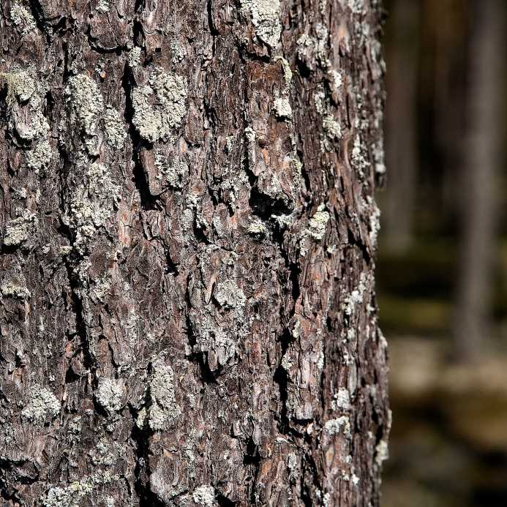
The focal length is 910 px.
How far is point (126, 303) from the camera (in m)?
0.586
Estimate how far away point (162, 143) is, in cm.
57.6
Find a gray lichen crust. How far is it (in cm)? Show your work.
Position in the image: (159, 105)
Opposite edges: (149, 141), (169, 74)
Apparent size = sqrt((169 - 149)^2 + (141 - 74)^2) = 70 px
True size: about 4.4 cm
Depth = focal length * true size / apparent size = 910 * 4.4 / 70 = 57.2 cm
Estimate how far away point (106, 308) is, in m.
0.584
